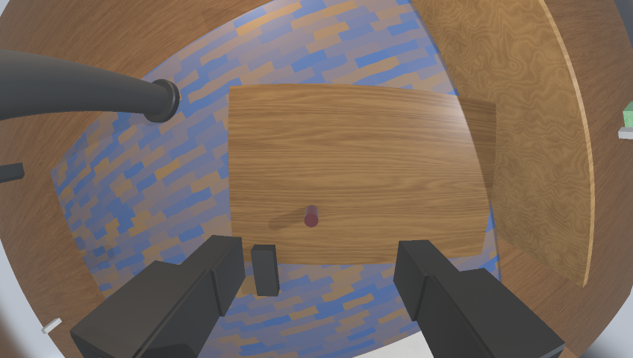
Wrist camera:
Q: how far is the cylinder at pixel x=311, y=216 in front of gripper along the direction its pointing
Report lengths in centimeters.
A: 27.3 cm
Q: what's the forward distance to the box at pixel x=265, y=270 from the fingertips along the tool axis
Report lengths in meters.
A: 0.294 m
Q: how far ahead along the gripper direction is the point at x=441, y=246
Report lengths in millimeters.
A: 334 mm
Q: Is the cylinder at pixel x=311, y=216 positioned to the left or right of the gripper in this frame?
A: left
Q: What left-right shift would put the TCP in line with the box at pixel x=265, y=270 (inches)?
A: 4.1 in left
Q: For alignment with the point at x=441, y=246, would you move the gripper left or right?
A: right
